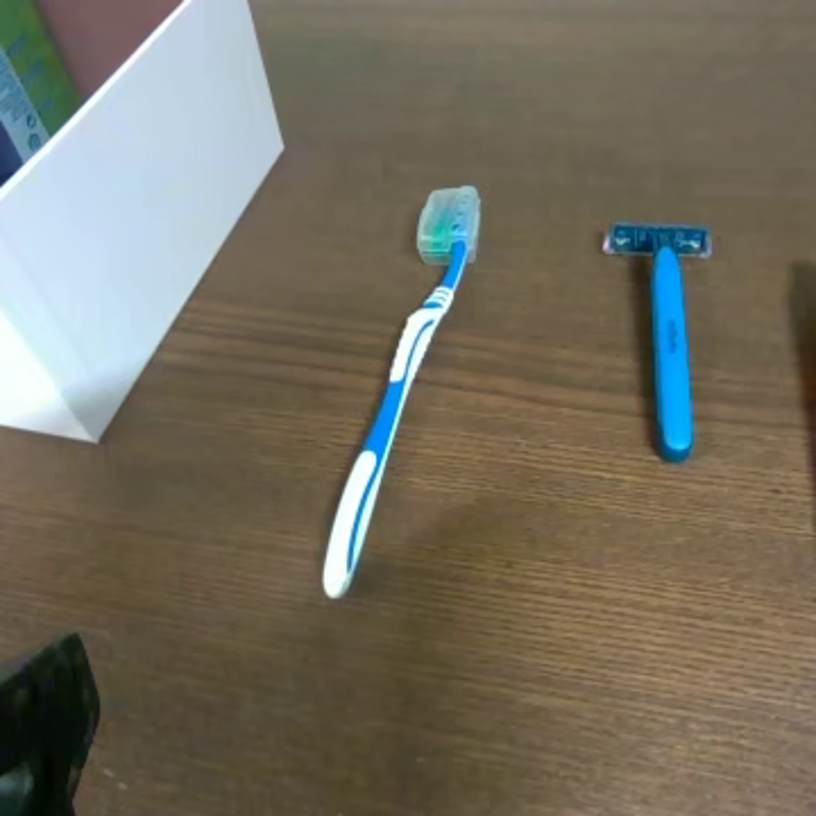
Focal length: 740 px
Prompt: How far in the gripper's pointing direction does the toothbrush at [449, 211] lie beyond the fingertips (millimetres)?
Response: 250

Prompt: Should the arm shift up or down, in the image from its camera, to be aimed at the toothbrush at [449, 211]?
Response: up

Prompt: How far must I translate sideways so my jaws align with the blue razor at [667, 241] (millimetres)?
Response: 90 right

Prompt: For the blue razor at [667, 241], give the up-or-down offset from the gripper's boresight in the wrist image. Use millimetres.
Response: 6 up

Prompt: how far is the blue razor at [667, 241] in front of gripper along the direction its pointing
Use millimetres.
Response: 235

